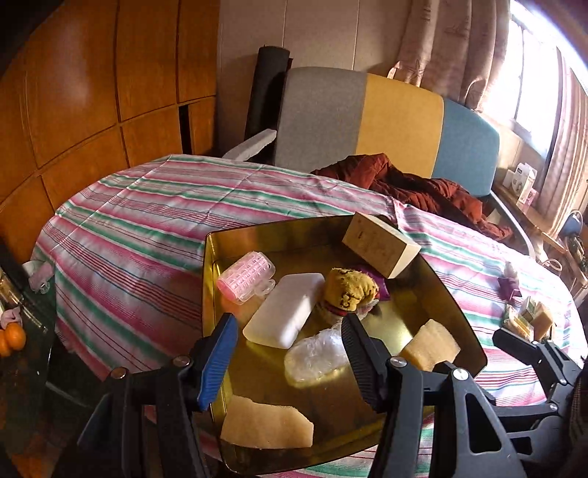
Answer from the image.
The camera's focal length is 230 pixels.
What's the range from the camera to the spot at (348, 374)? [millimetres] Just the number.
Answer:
211
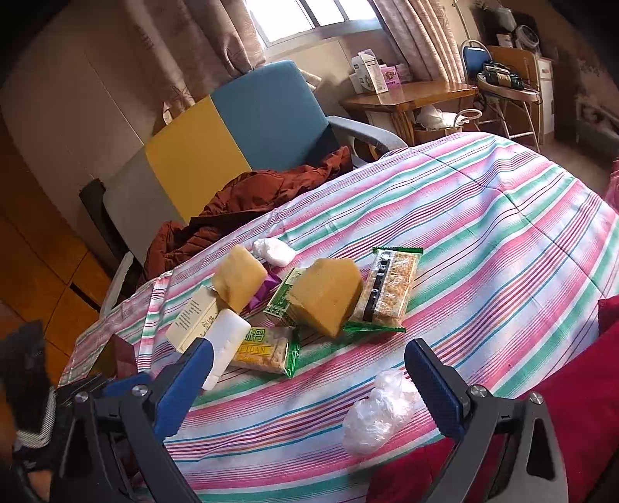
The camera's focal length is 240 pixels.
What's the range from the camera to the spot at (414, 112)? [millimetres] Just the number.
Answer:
810
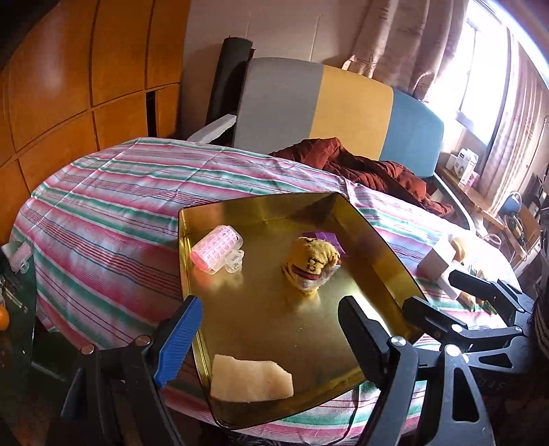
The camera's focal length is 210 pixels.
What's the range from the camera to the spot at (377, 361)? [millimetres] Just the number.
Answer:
67
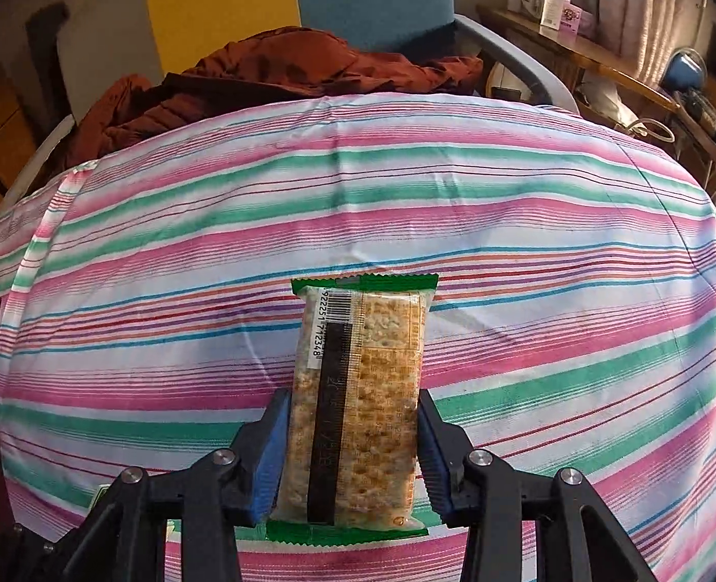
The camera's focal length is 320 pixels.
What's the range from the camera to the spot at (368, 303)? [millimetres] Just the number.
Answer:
119
